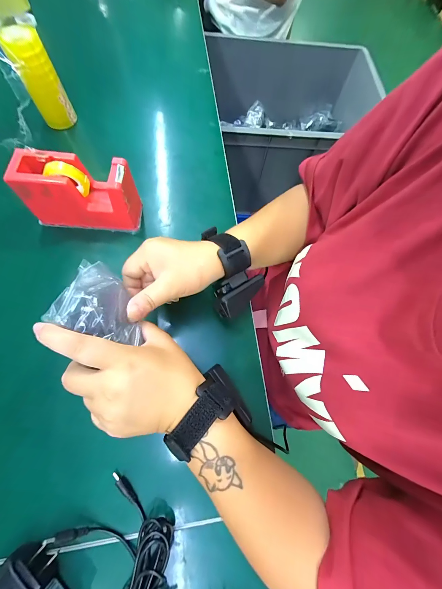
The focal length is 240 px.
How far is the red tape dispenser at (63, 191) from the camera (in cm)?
30.5
